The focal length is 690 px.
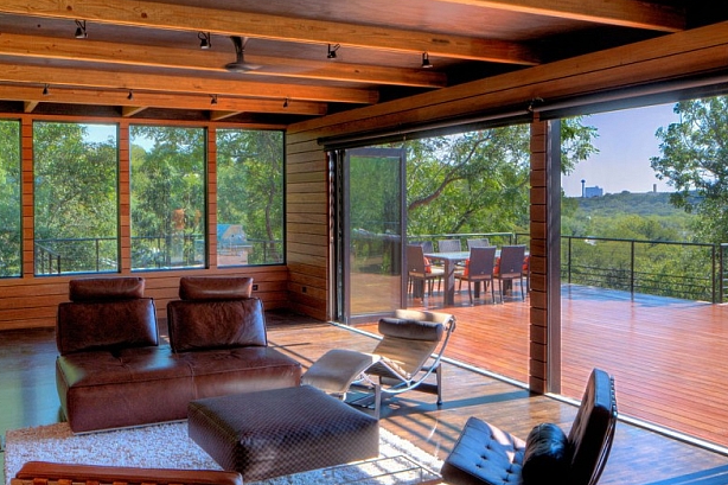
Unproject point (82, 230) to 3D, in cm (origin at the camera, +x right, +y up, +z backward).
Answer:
(-352, 15, -840)

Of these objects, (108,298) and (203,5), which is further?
(108,298)

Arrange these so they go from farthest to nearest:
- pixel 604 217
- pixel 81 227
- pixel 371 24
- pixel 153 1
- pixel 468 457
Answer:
pixel 604 217 → pixel 81 227 → pixel 371 24 → pixel 153 1 → pixel 468 457

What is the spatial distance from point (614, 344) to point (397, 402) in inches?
116

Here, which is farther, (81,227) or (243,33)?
(81,227)

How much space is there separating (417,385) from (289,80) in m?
3.39

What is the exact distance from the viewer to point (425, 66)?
18.5 ft

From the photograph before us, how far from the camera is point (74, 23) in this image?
4490 mm

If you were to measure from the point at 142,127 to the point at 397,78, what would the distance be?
397cm

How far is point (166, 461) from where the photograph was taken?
3855 mm

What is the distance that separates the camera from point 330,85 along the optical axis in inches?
290

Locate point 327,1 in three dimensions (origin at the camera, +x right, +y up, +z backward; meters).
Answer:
(-0.23, 1.49, -4.25)

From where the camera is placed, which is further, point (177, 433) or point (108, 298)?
point (108, 298)

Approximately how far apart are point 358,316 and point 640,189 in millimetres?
5199

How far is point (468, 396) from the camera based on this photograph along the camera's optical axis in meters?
5.42

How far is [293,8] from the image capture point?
440cm

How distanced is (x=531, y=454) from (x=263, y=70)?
425 cm

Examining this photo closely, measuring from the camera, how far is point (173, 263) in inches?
355

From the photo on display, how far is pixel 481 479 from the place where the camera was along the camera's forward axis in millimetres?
2888

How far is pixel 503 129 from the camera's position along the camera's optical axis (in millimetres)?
13917

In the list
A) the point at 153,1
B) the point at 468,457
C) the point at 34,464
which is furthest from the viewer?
the point at 153,1

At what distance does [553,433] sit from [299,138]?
6692 mm

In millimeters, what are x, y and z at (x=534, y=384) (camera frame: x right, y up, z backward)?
(1318, -1109, -5585)
